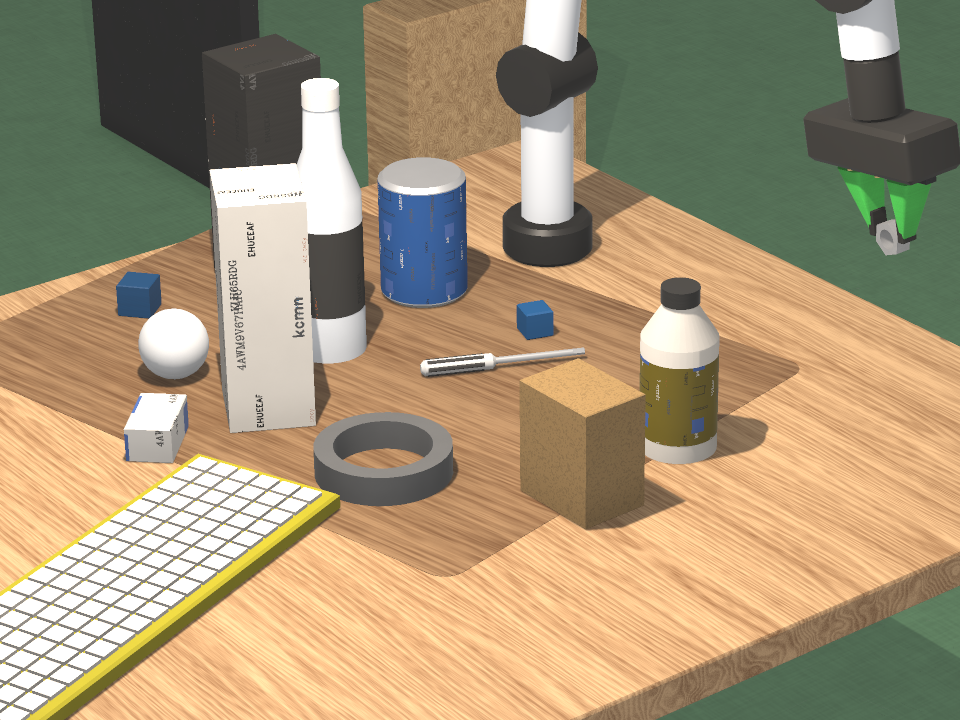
From where the picture was taken, the box at (263, 297) is about 7.6 feet away.
Measured in 3D, the distance from the surface at (461, 291) to the box at (263, 297) is 1.0 feet.
In the real scene, the nut at (889, 238) and the can at (422, 232) are separated by 1.3 feet, point to point.
Seen from the camera, the nut at (889, 238) lies at a depth of 8.0 feet.
Looking through the camera, the can at (422, 232) is about 8.3 feet away.
Looking at the surface at (350, 170) and the surface at (95, 713), what sits nearer the lens is the surface at (95, 713).
The surface at (561, 522) appears at a camera distance of 7.3 feet.
